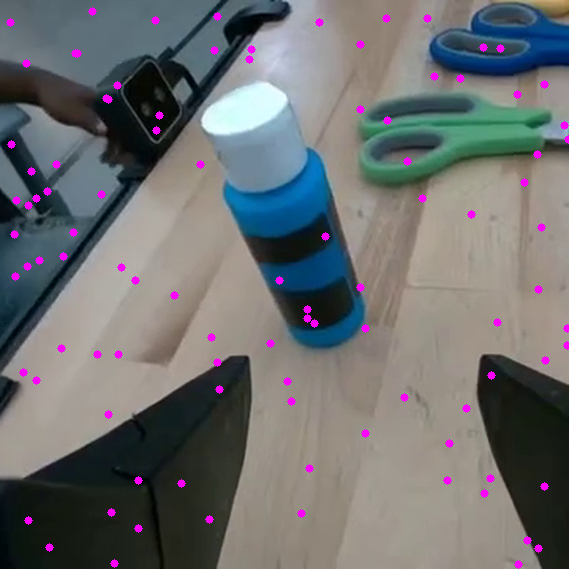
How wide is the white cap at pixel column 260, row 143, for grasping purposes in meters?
0.025 m
